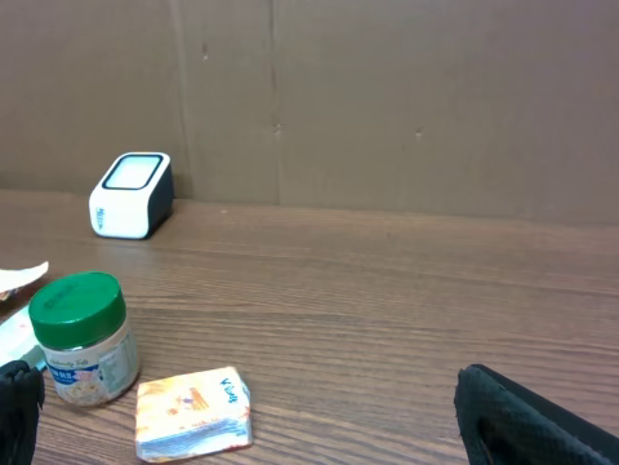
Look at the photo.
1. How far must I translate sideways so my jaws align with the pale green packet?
0.215 m left.
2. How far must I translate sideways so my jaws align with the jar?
0.122 m left.
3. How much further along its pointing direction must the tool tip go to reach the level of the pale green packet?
0.208 m.
